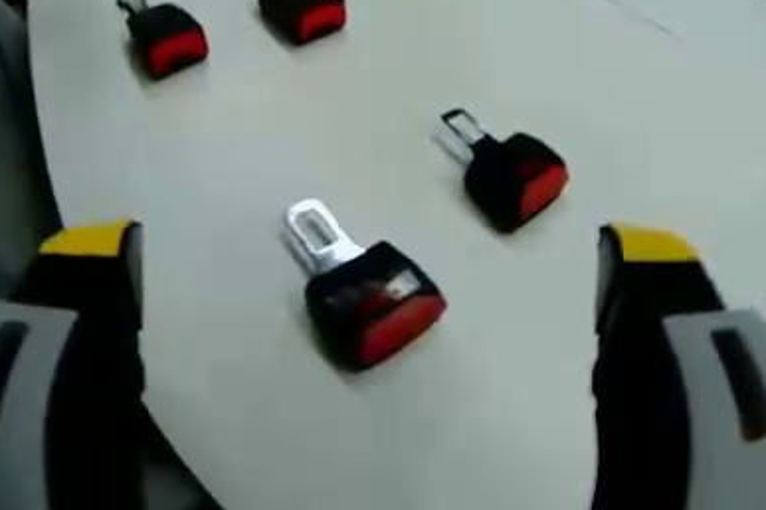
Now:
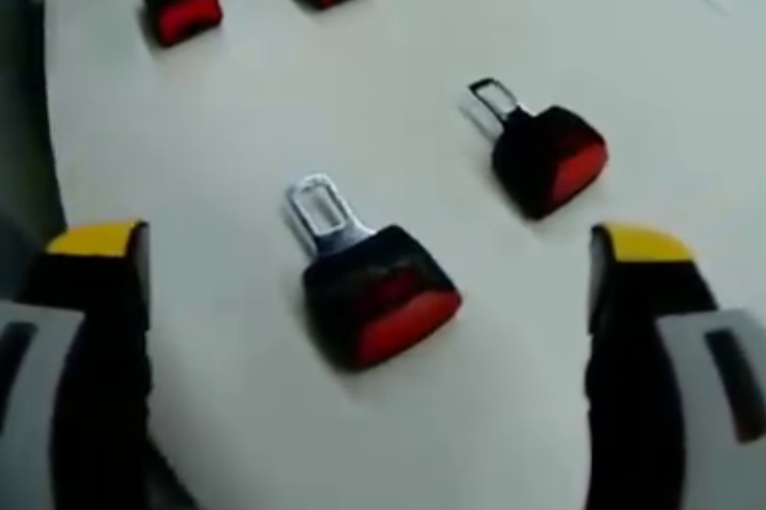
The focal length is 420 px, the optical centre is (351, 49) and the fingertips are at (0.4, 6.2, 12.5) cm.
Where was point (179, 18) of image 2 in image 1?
[167, 53]
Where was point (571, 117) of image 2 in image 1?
[534, 143]
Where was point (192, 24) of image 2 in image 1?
[180, 59]
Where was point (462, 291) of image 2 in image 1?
[446, 297]
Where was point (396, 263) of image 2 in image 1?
[388, 274]
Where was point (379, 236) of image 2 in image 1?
[369, 251]
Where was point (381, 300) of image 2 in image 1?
[377, 307]
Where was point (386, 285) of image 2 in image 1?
[380, 294]
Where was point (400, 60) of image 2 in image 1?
[375, 92]
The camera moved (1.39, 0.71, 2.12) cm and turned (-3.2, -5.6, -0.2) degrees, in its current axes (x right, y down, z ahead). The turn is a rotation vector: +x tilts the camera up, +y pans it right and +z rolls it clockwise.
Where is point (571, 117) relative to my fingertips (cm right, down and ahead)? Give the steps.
Match in image 1: (534, 143)
Lens distortion: too large to triangulate
Depth ≈ 19.1 cm
Right of the camera ≈ 11.2 cm
Down from the camera ≈ 3.5 cm
Offset = (right, down, depth) − fingertips = (11.2, 3.5, 19.1) − (0.4, 6.2, 12.5) = (10.8, -2.7, 6.6) cm
If I closed now, would that point be between the fingertips? no
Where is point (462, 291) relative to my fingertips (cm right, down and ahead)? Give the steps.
Match in image 1: (446, 297)
Lens distortion: too large to triangulate
Depth ≈ 15.4 cm
Right of the camera ≈ 4.7 cm
Down from the camera ≈ 10.4 cm
Offset = (right, down, depth) − fingertips = (4.7, 10.4, 15.4) − (0.4, 6.2, 12.5) = (4.3, 4.2, 2.9) cm
If I closed now, would that point be between the fingertips? no
